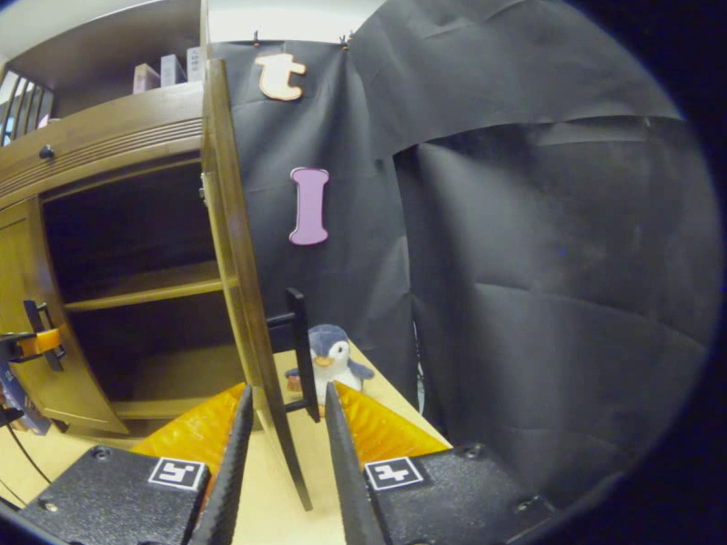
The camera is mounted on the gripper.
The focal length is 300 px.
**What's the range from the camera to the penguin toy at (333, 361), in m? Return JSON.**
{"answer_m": 0.547}

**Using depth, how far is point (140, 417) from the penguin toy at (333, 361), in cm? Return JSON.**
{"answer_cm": 42.9}

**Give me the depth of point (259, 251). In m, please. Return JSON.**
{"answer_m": 1.003}

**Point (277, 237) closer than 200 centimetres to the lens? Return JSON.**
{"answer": true}

